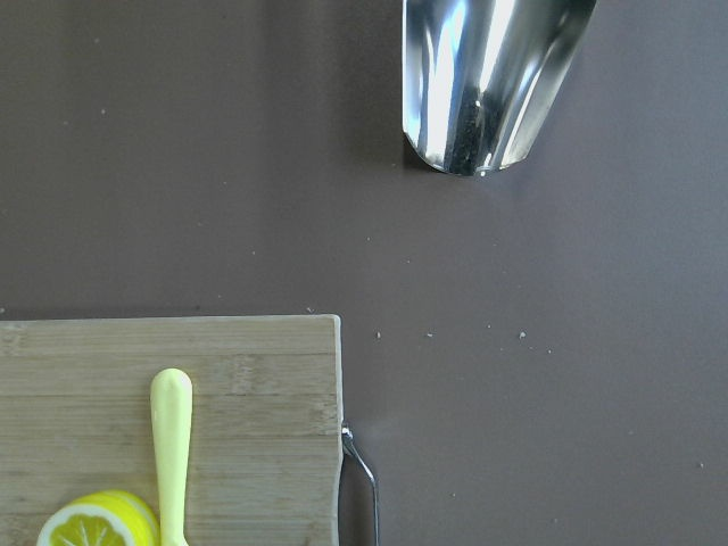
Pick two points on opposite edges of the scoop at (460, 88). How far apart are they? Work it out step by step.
True size ~ 8.7 cm
Edges: (403, 88), (560, 88)
Apparent size = 560 - 403 = 157 px
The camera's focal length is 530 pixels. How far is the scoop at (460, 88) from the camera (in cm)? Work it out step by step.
Depth = focal length * true size / apparent size = 530 * 8.7 / 157 = 29.4 cm
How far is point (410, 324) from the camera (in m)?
0.305
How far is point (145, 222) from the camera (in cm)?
31.3
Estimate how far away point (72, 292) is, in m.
0.316
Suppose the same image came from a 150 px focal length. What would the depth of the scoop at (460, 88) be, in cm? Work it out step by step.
Depth = focal length * true size / apparent size = 150 * 8.7 / 157 = 8.3 cm
